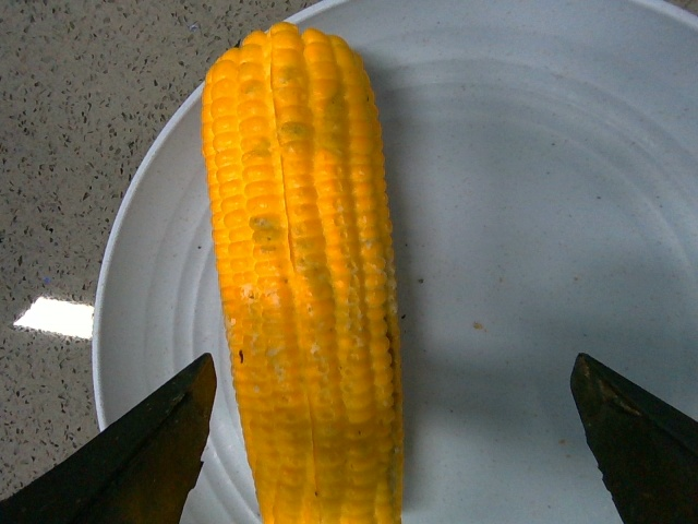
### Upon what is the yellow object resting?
On a white dish

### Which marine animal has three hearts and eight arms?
The octopus

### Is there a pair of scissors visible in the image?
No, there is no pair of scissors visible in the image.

### Which is farther from the spot the photo was taken from, the point at (x=525, y=132) or the corn at (x=300, y=274)?
The point at (x=525, y=132).

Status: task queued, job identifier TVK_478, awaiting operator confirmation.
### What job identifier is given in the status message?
TVK_478

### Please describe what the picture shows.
The picture shows a yellow ear of corn on a white, round dish resting on a speckled surface, with two dark gripper fingers at the lower edges.

